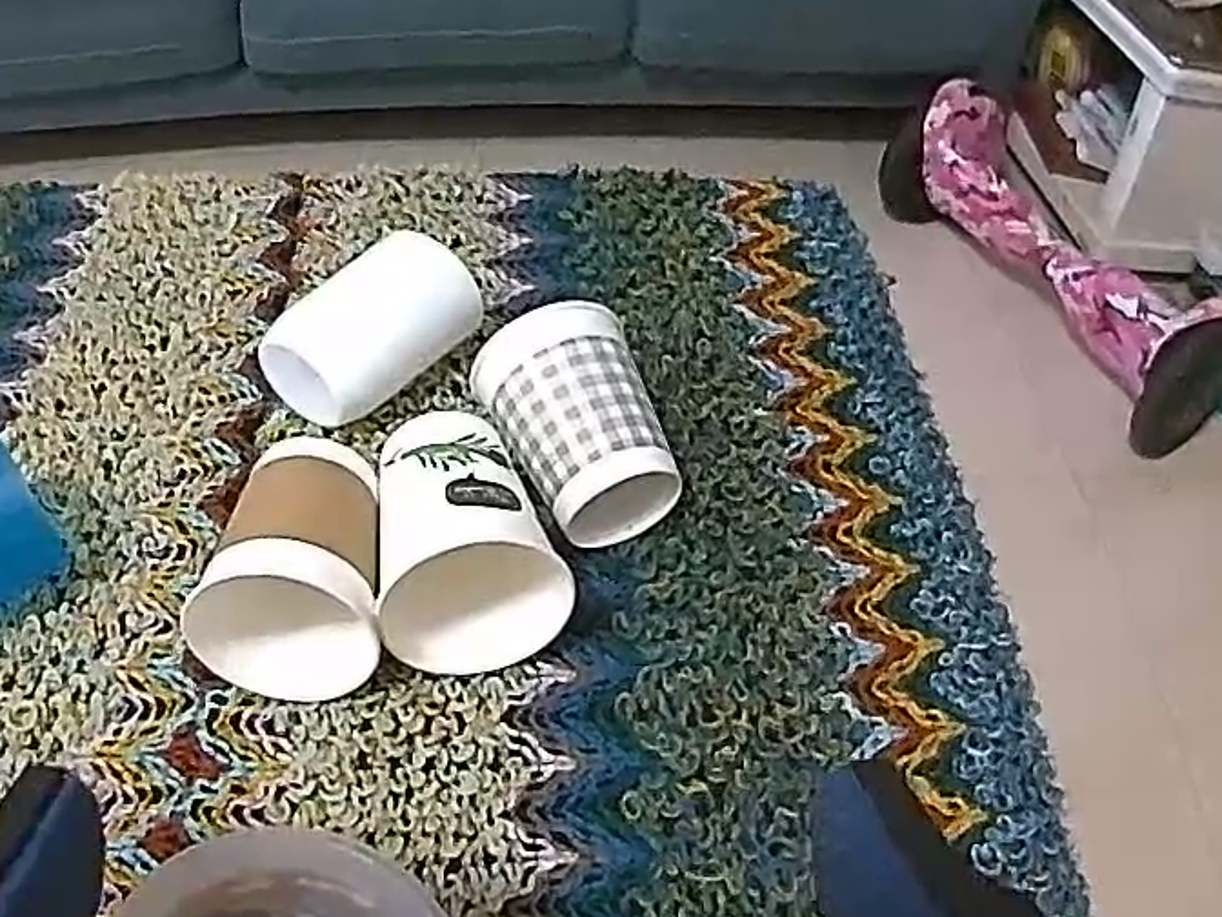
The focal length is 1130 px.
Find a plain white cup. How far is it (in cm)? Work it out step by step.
Position in the image: (370, 324)
Opposite edges: (279, 397), (463, 261)
Size in the image = sqrt((463 - 279)^2 + (397 - 261)^2) = 229 px
Physical size: about 10.2 cm
Depth = focal length * physical size / size in the image = 1130 * 10.2 / 229 = 50.3 cm
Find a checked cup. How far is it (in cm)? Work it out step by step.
Position in the image: (579, 419)
Opposite edges: (523, 315), (642, 534)
Size in the image = sqrt((642 - 523)^2 + (534 - 315)^2) = 249 px
Physical size: about 10.2 cm
Depth = focal length * physical size / size in the image = 1130 * 10.2 / 249 = 46.3 cm
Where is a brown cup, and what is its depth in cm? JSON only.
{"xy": [288, 570], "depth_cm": 37.0}
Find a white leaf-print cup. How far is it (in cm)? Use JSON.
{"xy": [466, 543], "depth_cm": 37.8}
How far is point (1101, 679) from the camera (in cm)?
113.8
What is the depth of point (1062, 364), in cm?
146.3
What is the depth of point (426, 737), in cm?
40.6
